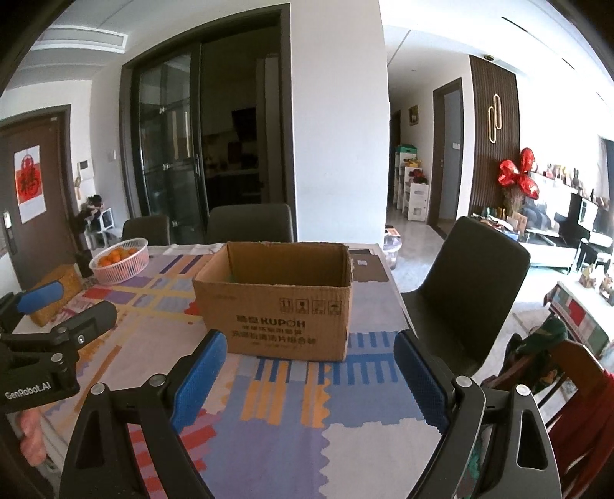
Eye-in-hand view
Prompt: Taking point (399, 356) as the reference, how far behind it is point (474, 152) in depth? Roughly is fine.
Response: 168 cm

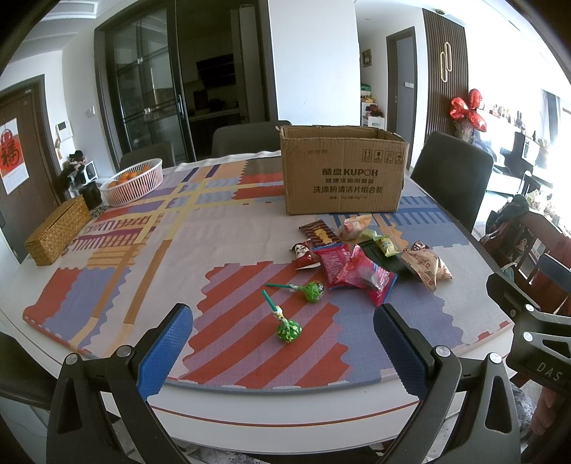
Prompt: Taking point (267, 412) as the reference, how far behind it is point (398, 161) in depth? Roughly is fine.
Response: 17 cm

